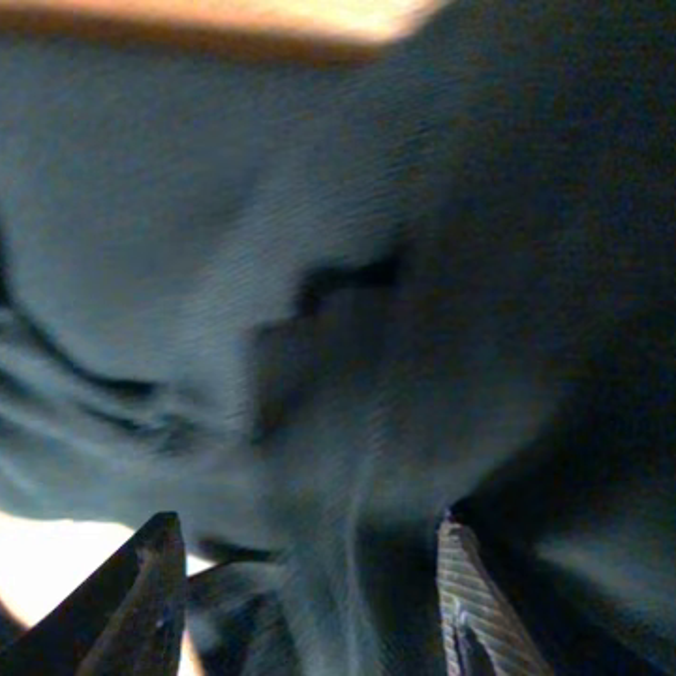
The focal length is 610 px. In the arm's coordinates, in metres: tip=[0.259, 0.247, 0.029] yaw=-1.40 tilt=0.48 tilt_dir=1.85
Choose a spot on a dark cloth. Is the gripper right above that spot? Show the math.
Dark cloth: pixel (491, 275)
Where the gripper would land: (347, 499)
Error right in the image ≈ 0.016 m
Error up in the image ≈ 0.042 m
Image right, in the arm's axes = (cos(yaw), sin(yaw)) = (cos(-1.40), sin(-1.40)) = (0.170, -0.985)
Image up, in the arm's axes = (-sin(yaw), cos(yaw)) = (0.985, 0.170)
Move = error right × image right + error up × image up = 0.016 × (0.170, -0.985) + 0.042 × (0.985, 0.170) = (0.044, -0.009) m
Target = tip + move = (0.259, 0.247) + (0.044, -0.009) = (0.303, 0.238) m
Distance to move = √(0.044² + (-0.009)²) = 0.045 m
Lined up (within 0.02 m)? 0.045 ≥ 0.02, so no
